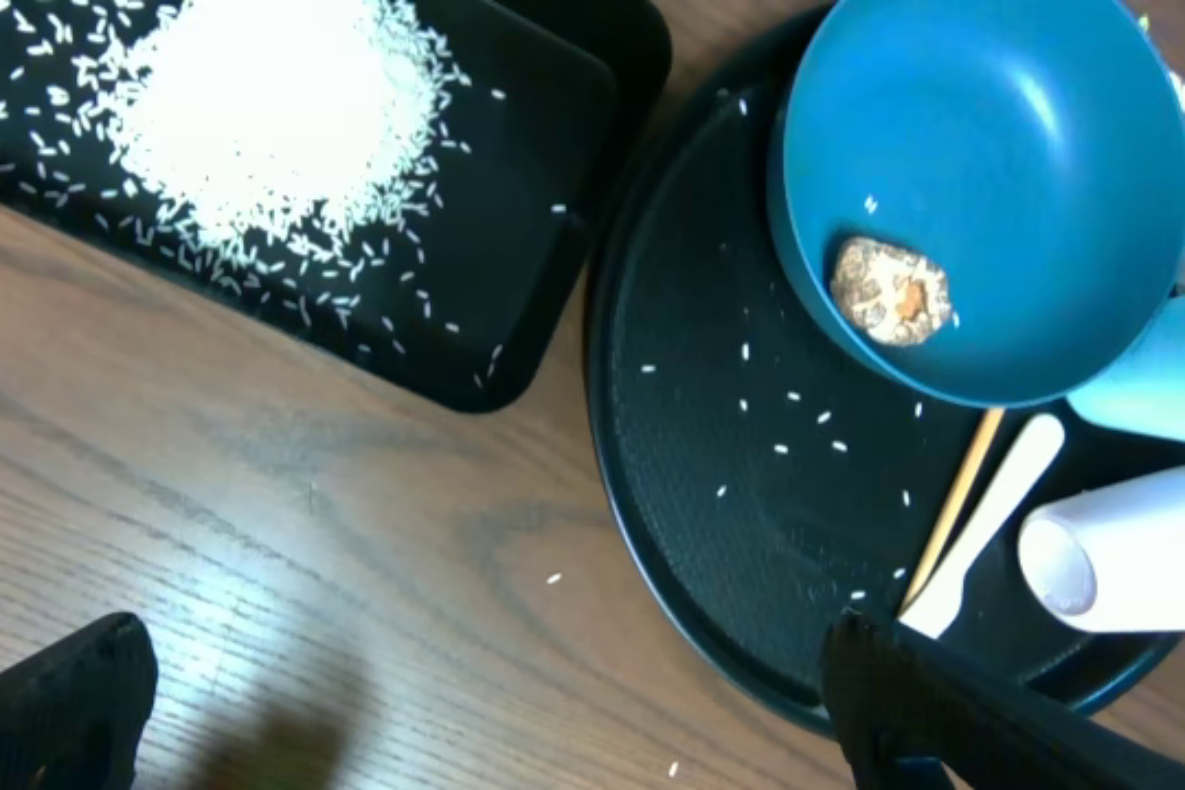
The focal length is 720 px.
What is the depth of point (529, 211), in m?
0.32
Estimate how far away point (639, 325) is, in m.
0.32
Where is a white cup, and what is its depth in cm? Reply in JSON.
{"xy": [1102, 545], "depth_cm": 30.9}
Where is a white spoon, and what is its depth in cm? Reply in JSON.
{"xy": [931, 613], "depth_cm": 34.1}
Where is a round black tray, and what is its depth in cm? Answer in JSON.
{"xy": [771, 534], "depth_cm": 33.4}
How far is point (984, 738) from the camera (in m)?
0.07
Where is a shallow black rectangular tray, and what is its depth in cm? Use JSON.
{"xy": [569, 62], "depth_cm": 32.3}
